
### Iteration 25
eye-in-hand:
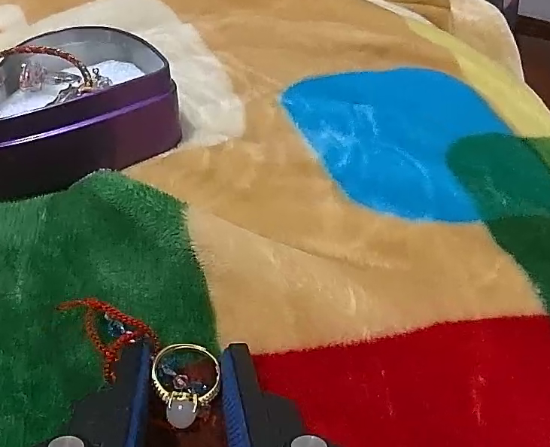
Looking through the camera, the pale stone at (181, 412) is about 11 cm away.
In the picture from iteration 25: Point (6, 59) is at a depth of 19 cm.
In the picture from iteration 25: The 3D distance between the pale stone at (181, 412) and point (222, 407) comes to 1 cm.

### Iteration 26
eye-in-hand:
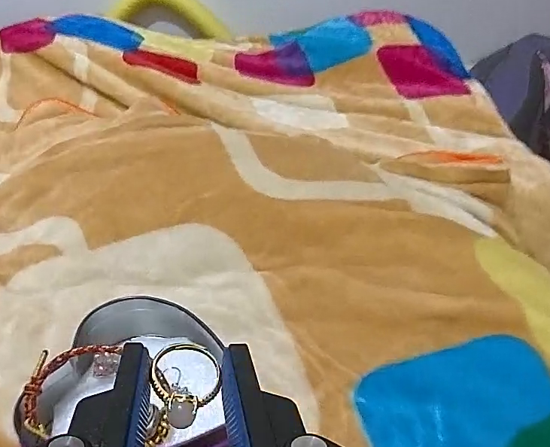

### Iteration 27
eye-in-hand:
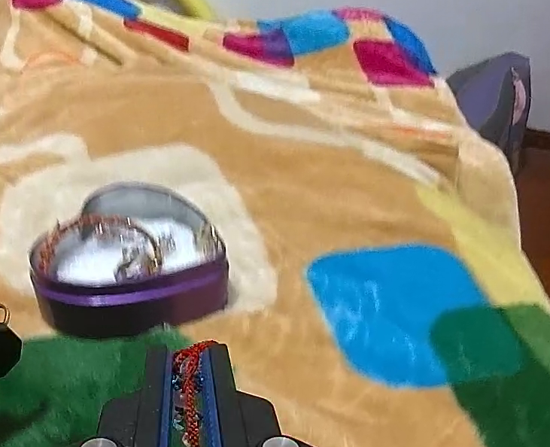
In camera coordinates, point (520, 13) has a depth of 131 cm.

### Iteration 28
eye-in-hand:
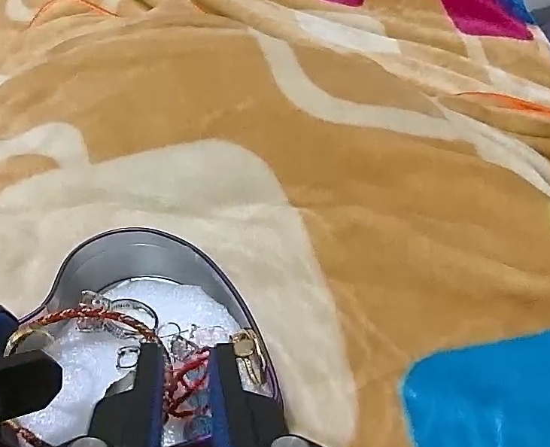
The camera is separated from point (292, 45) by 29 cm.
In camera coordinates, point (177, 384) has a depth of 13 cm.
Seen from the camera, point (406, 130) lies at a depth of 25 cm.
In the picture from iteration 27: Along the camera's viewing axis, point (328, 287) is 25 cm out.
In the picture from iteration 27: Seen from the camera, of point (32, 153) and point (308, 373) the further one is point (32, 153).
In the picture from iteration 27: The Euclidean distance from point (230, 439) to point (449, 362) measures 17 cm.
